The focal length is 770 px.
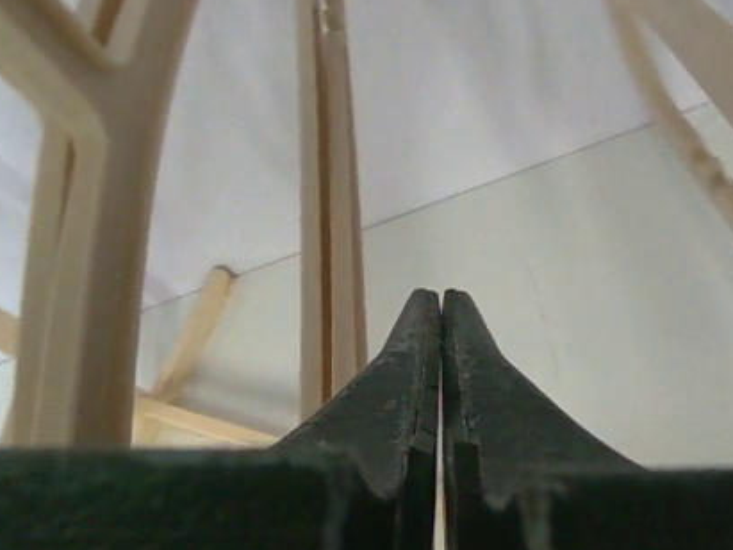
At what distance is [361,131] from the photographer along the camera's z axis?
599 mm

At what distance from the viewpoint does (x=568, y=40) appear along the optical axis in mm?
543

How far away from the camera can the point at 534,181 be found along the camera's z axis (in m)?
0.65

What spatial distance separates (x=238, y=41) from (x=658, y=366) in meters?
0.37

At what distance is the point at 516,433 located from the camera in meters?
0.08

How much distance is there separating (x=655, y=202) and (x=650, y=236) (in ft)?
0.10

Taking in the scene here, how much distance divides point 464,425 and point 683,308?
51.4cm

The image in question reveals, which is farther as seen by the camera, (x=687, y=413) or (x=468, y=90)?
(x=468, y=90)

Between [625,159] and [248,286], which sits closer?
[625,159]

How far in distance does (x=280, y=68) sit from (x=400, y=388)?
18.61 inches

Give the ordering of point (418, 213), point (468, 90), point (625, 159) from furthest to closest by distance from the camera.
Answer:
point (418, 213) > point (625, 159) > point (468, 90)

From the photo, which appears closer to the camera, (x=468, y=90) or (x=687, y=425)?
(x=687, y=425)

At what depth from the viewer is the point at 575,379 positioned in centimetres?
55.8

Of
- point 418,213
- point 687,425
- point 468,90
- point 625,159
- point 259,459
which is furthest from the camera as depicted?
point 418,213

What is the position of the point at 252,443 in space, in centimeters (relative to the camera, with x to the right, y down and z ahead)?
(-8.8, 13.3, 63.6)

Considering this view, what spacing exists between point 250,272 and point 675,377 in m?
0.39

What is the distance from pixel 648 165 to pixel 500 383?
1.870 feet

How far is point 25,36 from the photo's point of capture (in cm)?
12.4

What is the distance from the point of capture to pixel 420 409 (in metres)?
0.09

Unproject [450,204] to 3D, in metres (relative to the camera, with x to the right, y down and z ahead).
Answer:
(0.075, -0.063, 0.676)

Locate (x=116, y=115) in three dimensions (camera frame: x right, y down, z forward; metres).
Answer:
(-0.043, -0.028, 0.137)

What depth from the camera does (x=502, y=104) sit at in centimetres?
59.0

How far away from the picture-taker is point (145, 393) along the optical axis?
2.219 feet
